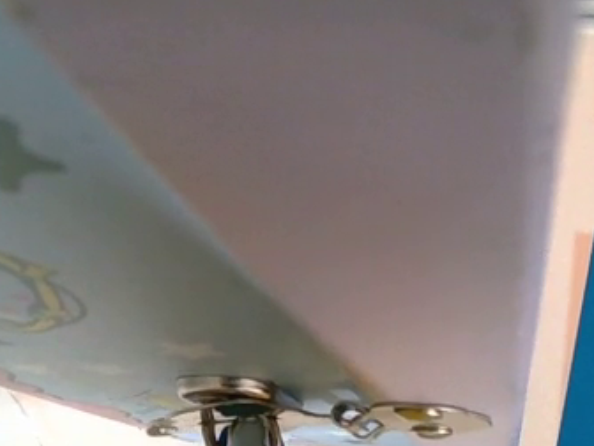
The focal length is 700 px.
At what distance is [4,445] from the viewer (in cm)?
14.4

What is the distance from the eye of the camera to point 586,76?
0.735 metres

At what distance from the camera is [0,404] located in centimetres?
14.2

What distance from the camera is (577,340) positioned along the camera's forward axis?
2.159 ft
